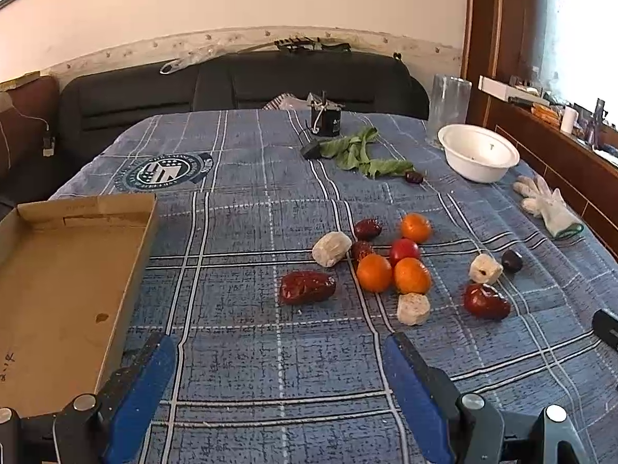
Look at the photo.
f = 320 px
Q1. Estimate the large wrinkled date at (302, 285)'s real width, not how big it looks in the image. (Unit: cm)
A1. 2.5 cm

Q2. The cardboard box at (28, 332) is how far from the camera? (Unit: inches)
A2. 8.1 in

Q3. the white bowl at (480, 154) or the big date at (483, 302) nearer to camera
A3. the big date

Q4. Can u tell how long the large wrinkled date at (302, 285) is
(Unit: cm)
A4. 4.5 cm

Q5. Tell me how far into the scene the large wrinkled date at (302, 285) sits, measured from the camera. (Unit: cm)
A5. 24.2 cm

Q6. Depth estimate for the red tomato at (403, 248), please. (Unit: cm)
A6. 28.1 cm

